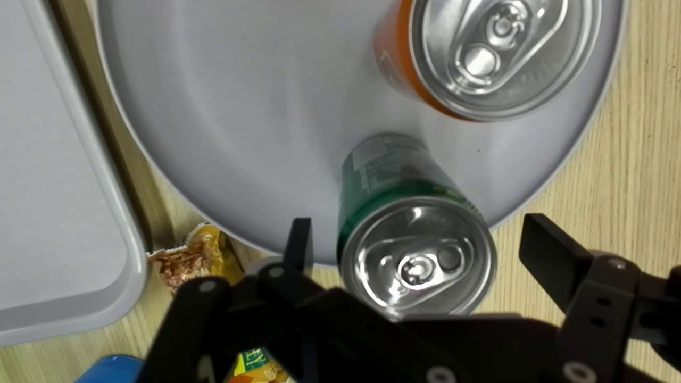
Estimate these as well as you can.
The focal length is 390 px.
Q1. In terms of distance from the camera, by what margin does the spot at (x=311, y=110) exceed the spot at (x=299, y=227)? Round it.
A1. 8 centimetres

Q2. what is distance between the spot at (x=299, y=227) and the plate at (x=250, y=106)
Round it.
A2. 11 centimetres

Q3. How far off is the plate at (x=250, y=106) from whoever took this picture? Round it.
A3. 22 centimetres

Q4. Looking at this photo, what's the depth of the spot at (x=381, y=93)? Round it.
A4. 22 centimetres

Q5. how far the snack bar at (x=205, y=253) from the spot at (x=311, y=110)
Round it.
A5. 11 centimetres

